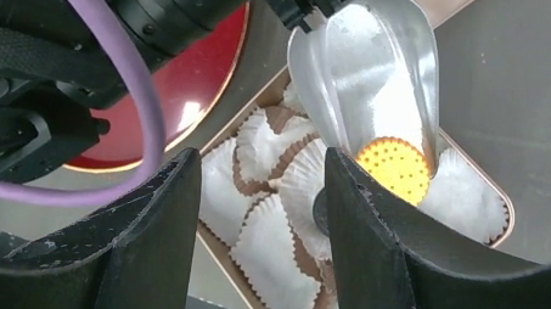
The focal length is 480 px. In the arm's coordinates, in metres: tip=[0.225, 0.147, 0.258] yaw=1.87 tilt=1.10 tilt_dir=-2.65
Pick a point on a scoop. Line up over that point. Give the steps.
Scoop: at (364, 71)
Going straight down, the gripper lands at: (371, 176)
Offset right in the picture ≈ 0.013 m
Offset up in the picture ≈ 0.058 m
Picture right, in the arm's axes = (cos(yaw), sin(yaw)) = (cos(1.87), sin(1.87)) = (-0.295, 0.956)
Picture up, in the arm's axes = (-sin(yaw), cos(yaw)) = (-0.956, -0.295)
Move = offset right × picture right + offset up × picture up = 0.013 × (-0.295, 0.956) + 0.058 × (-0.956, -0.295) = (-0.059, -0.005) m
New position = tip + move = (0.225, 0.147) + (-0.059, -0.005) = (0.166, 0.142) m
Distance to move = √((-0.059)² + (-0.005)²) = 0.059 m
Lined up to begin with (within 0.02 m)? 0.059 ≥ 0.02, so no
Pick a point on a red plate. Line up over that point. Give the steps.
Red plate: at (191, 83)
Going straight down, the gripper lands at: (371, 176)
Offset right in the picture ≈ -0.158 m
Offset up in the picture ≈ 0.083 m
Picture right, in the arm's axes = (cos(yaw), sin(yaw)) = (cos(1.87), sin(1.87)) = (-0.295, 0.956)
Picture up, in the arm's axes = (-sin(yaw), cos(yaw)) = (-0.956, -0.295)
Move = offset right × picture right + offset up × picture up = -0.158 × (-0.295, 0.956) + 0.083 × (-0.956, -0.295) = (-0.033, -0.176) m
New position = tip + move = (0.225, 0.147) + (-0.033, -0.176) = (0.192, -0.029) m
Distance to move = √((-0.033)² + (-0.176)²) = 0.179 m
Lined up to begin with (within 0.02 m)? 0.179 ≥ 0.02, so no
